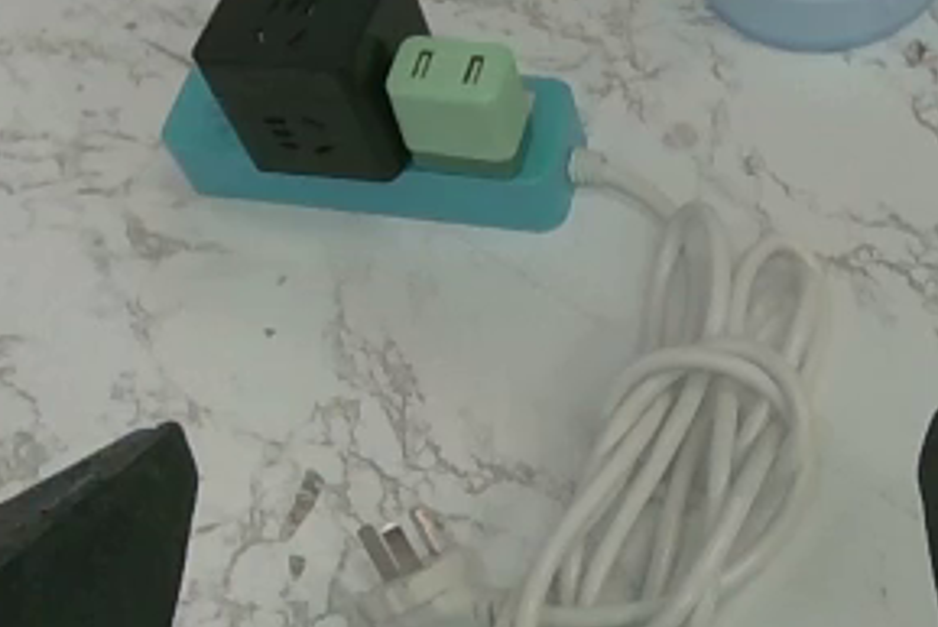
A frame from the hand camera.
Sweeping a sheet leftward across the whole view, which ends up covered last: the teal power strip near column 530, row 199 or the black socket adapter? the black socket adapter
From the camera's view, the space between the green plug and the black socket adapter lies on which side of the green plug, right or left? left
